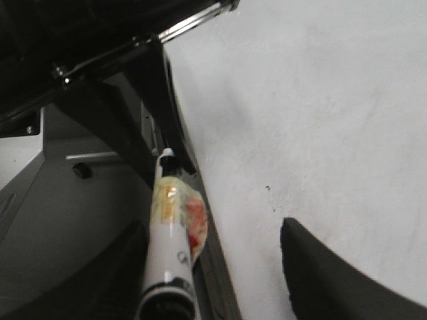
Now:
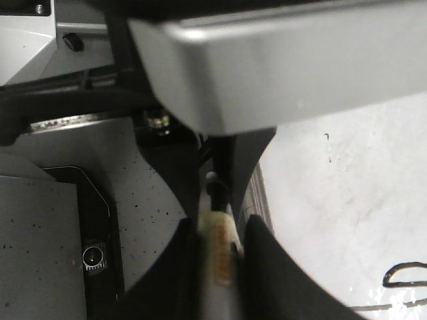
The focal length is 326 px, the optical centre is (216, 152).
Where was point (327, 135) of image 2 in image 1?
[269, 187]
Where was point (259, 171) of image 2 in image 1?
[216, 234]
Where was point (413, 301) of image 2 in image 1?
out of view
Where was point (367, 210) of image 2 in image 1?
hidden
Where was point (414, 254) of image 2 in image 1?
hidden
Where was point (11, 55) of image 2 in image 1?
[1, 169]
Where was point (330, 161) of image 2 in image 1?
[275, 210]
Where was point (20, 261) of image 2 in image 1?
out of view
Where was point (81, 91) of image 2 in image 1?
moved
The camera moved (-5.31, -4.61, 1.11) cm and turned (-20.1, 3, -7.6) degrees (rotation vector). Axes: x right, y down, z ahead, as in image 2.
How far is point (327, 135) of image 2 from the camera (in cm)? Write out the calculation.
In image 1: (269, 187)
Lens distortion: small
With the camera's turn undone = (269, 187) rotated by (20.1, -3, 7.6) degrees = (255, 77)
Disparity in x = 255 - 327 = -72 px
Pixels from centre = 255 - 216 = 39 px
Depth = (focal length * move right - pixels from centre * move ahead) / disparity = (326 * (-5.31) - 39 * 1.11) / (-72) = (-1731.06 - 43.29) / (-72) = -1774.35 / (-72) = 24.6 cm
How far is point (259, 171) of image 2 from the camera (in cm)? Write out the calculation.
In image 1: (216, 234)
Lens distortion: small
With the camera's turn undone = (216, 234) rotated by (20.1, -3, 7.6) degrees = (196, 116)
Disparity in x = 196 - 259 = -63 px
Pixels from centre = 196 - 216 = -20 px
Depth = (focal length * move right - pixels from centre * move ahead) / disparity = (326 * (-5.31) - (-20) * 1.11) / (-63) = (-1731.06 - (-22.2)) / (-63) = -1708.86 / (-63) = 27.1 cm
